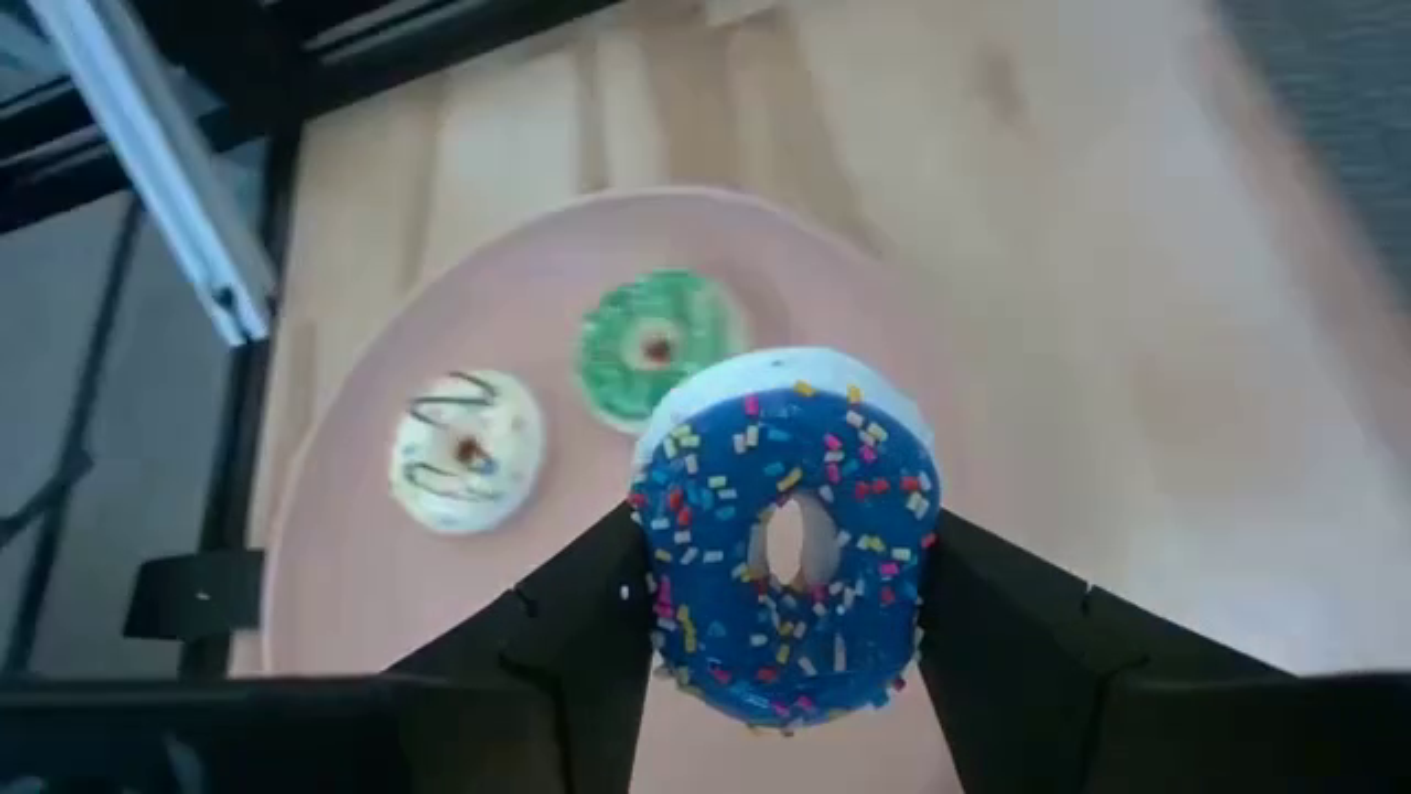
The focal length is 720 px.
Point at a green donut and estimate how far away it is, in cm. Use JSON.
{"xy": [664, 327], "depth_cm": 19.6}
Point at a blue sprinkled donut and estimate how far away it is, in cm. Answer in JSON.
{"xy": [785, 426], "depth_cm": 8.6}
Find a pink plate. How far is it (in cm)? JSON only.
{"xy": [375, 583], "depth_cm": 20.1}
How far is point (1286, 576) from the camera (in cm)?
15.3
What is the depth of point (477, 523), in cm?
19.2
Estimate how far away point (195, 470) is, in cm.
25.5
